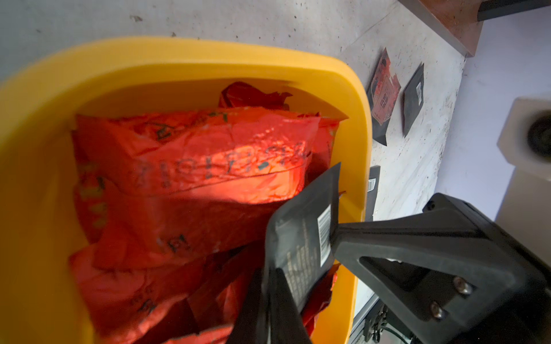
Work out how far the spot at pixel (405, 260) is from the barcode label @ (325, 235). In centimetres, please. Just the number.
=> 4.4
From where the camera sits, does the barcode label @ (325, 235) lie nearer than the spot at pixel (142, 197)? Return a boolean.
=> false
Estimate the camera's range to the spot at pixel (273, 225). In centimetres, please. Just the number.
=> 8.2
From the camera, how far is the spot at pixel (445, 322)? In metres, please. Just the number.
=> 0.105
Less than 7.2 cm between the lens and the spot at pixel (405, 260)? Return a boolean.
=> false
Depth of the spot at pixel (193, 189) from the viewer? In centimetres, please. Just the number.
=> 6.7
